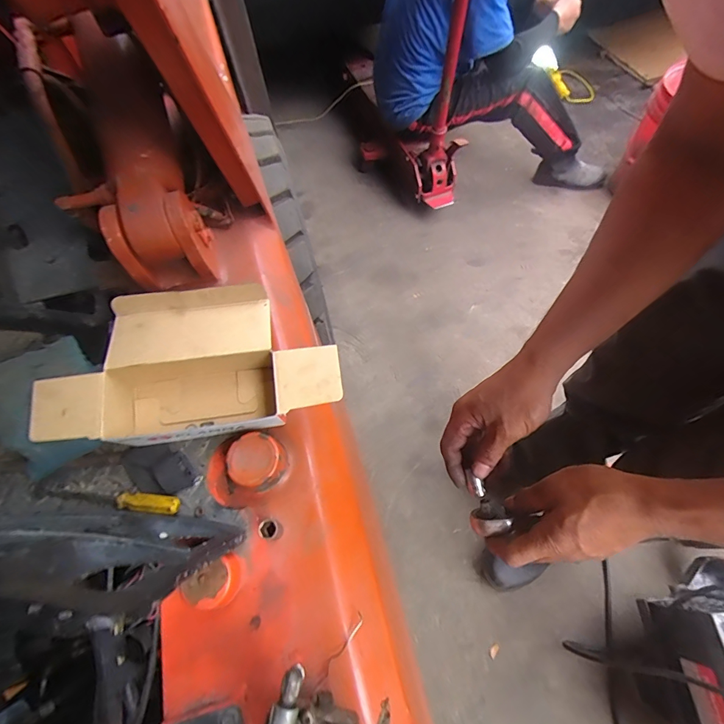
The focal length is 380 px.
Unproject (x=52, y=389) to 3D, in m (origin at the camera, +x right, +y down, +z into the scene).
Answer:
(-0.313, 0.028, 0.384)

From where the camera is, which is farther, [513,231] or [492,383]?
[513,231]

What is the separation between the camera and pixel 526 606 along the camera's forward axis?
0.906 meters

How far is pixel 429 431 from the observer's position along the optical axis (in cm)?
108.5

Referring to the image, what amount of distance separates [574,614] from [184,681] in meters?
0.901

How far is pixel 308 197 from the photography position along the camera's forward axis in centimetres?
157.5

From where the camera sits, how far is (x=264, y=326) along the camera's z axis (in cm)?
42.9

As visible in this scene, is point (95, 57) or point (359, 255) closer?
point (95, 57)

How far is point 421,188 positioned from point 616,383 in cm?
100.7

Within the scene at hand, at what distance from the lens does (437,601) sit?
914 mm

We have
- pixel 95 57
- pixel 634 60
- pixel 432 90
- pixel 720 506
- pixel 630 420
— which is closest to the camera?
pixel 720 506

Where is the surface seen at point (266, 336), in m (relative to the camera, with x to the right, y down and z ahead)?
(-0.106, -0.029, 0.421)

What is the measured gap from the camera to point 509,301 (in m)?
1.275

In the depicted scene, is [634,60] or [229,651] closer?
[229,651]

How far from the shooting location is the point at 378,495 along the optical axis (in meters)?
1.015

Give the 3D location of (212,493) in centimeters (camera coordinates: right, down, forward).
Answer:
(-16.7, 14.8, 42.6)

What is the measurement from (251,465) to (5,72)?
1.922 feet

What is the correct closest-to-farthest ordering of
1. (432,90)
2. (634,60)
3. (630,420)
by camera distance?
(630,420) < (432,90) < (634,60)

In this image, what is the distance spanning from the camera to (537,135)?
4.547 ft

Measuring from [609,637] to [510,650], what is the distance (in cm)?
22.1

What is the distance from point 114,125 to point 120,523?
0.567m

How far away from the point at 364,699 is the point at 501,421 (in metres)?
0.277

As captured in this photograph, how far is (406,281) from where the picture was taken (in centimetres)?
136.9
